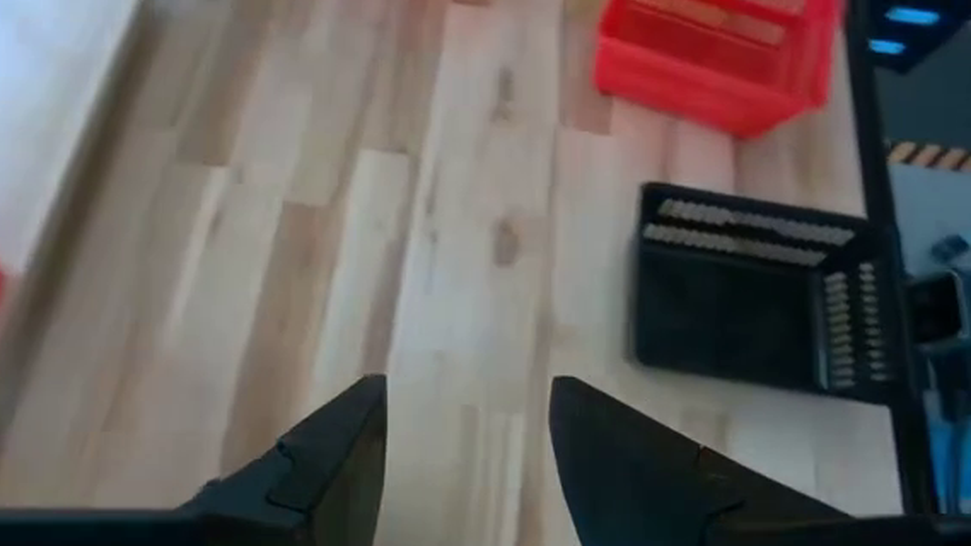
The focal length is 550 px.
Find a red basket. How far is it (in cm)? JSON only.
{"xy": [681, 38], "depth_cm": 43.2}
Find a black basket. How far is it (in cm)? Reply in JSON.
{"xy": [768, 307], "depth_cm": 36.6}
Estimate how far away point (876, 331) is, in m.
0.324
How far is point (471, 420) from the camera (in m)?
0.334
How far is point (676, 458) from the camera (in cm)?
7.1
